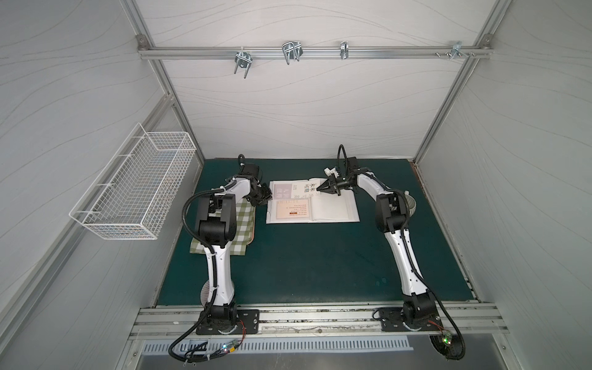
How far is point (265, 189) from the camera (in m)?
0.97
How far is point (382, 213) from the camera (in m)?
0.73
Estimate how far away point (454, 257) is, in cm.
91.1
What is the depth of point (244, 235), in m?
0.95
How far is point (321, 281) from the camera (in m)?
0.84
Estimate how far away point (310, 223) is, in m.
1.00
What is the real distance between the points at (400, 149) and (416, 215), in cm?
40.0
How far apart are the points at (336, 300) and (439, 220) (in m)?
0.62
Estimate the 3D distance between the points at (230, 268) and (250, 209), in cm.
38.2
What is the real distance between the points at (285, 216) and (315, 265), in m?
0.25
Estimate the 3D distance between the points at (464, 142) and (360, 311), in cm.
77.8
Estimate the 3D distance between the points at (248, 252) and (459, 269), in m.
0.83
